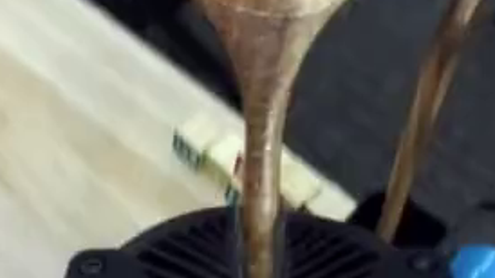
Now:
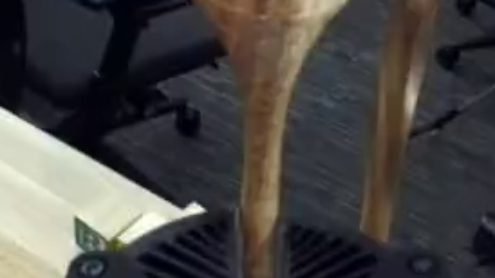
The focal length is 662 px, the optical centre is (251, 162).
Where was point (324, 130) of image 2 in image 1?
[381, 14]
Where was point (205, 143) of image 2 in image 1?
hidden
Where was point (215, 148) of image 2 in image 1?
hidden
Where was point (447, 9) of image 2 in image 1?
out of view
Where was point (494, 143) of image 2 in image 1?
out of view
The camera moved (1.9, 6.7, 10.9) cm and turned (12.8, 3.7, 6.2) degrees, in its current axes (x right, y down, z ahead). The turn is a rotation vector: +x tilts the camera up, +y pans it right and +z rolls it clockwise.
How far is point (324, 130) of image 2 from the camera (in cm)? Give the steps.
Match in image 1: (381, 14)
Lens distortion: small
With the camera's turn undone = (381, 14) rotated by (-12.8, -3.7, -6.2) degrees = (326, 154)
Disparity in y = 154 - 130 = 24 px
Pixels from centre = 154 - 162 = -8 px
Depth = (focal length * move down - pixels from centre * move ahead) / disparity = (662 * 6.7 - (-8) * 10.9) / 24 = (4435.4 - (-87.2)) / 24 = 4522.6 / 24 = 188.4 cm
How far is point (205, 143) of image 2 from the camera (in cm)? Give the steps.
Match in image 1: hidden, so can't triangulate
Depth ≈ 177.0 cm
